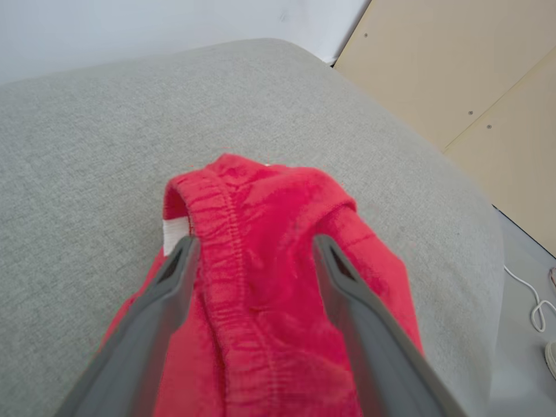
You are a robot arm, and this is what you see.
Where in the image do you see a tan panel, and how far from the camera (in cm)?

x=486, y=76, 98 centimeters

distance from camera to the spot at x=517, y=282? Answer in cm. A rough figure will do.

about 94 centimeters

